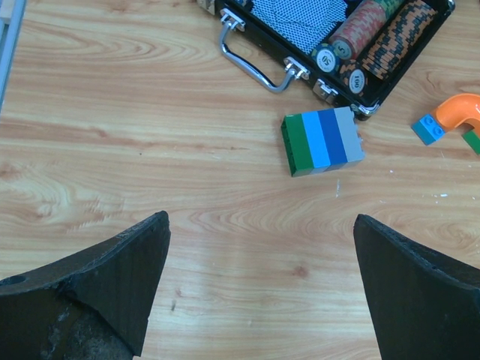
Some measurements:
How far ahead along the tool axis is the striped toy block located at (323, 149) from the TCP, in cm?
~17.0 cm.
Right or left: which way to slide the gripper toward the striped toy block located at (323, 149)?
Right.
